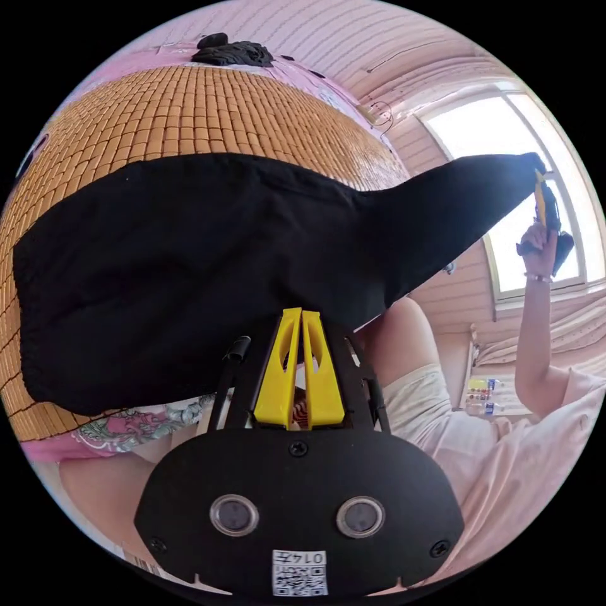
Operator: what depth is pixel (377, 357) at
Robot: 35.7 centimetres
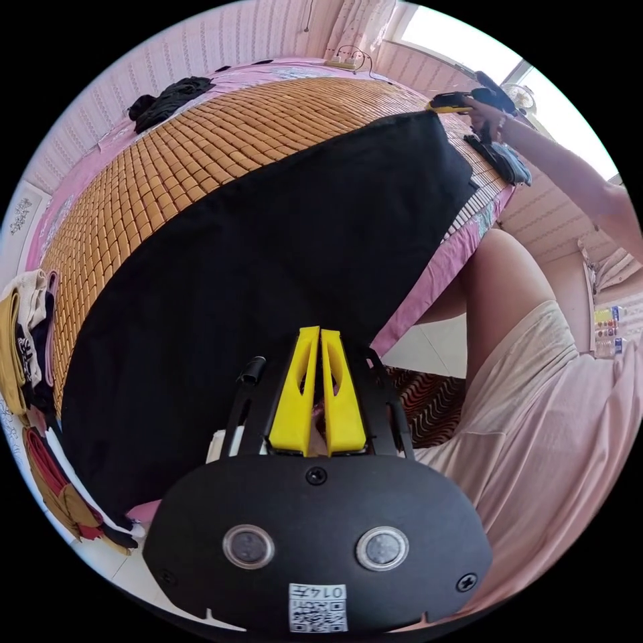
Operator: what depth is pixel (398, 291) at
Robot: 20.4 centimetres
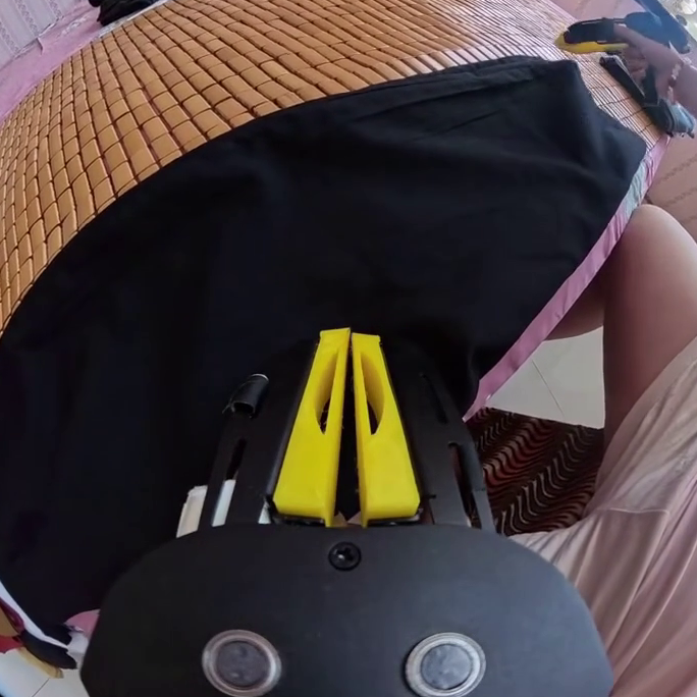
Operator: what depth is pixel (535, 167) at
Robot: 20.3 centimetres
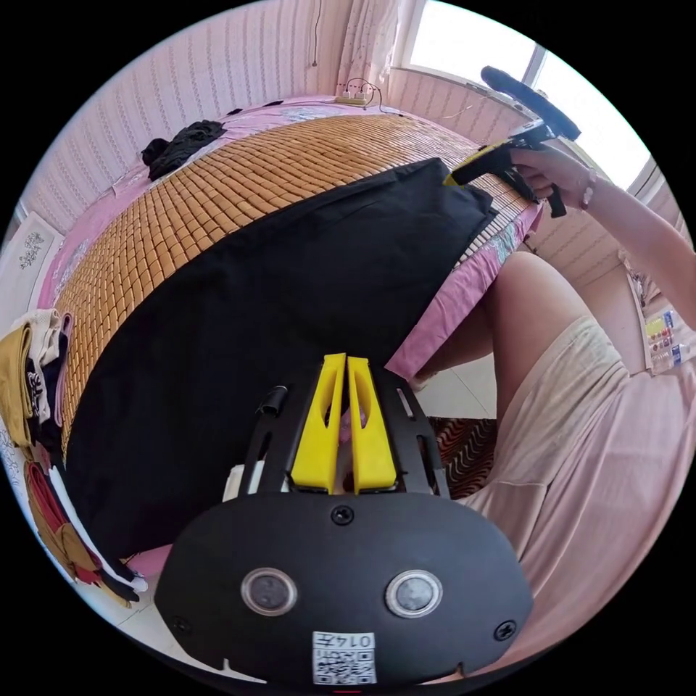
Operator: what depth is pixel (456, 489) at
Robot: 22.0 centimetres
